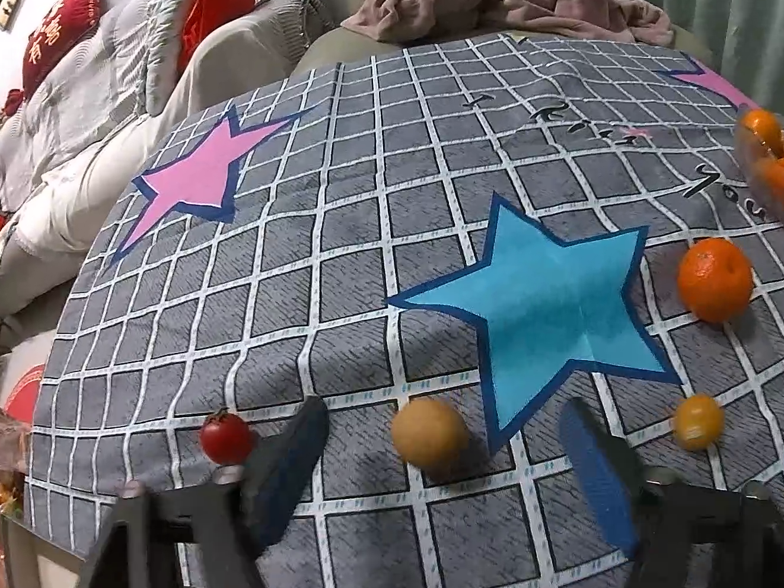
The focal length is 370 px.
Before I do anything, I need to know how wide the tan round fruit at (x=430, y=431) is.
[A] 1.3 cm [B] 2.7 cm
B
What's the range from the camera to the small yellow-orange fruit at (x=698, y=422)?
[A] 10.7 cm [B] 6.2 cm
A
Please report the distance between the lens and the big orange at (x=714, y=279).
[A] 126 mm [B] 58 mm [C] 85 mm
A
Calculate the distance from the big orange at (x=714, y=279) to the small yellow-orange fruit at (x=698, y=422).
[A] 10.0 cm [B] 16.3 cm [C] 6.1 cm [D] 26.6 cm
C
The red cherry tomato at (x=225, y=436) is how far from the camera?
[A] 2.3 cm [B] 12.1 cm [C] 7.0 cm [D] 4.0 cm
B
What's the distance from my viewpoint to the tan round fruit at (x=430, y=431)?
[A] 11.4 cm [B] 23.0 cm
A
